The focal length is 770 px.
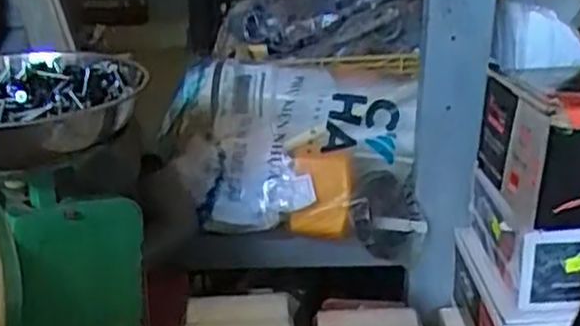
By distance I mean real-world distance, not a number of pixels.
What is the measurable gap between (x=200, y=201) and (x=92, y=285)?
21.3cm

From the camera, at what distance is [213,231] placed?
79.5cm

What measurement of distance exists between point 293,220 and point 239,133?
0.108 meters

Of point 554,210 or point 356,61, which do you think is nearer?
point 554,210

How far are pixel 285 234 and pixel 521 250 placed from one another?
258mm

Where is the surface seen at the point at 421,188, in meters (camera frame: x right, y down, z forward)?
(0.132, 0.026, 0.781)

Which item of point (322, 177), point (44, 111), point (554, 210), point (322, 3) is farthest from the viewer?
point (322, 3)

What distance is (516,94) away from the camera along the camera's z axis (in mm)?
638

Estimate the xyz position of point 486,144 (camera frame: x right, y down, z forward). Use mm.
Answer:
(175, -16, 699)

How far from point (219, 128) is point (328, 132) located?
0.123m

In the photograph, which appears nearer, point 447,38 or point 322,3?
point 447,38

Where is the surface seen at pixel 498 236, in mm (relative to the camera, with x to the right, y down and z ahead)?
(173, 62, 646)

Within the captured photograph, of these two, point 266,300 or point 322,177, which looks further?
point 322,177

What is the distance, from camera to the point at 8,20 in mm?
748

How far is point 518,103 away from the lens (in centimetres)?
62.9

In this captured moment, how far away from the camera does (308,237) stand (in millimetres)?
784

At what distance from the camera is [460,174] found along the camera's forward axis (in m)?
0.756

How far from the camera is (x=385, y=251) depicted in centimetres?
79.2

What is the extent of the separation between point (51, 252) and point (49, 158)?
96mm

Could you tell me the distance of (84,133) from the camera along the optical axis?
1.736 ft

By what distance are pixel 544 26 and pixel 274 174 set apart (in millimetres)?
288

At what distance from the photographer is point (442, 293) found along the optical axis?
788mm

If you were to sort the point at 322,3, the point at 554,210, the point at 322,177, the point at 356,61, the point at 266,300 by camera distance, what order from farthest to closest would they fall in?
the point at 322,3 → the point at 356,61 → the point at 322,177 → the point at 266,300 → the point at 554,210
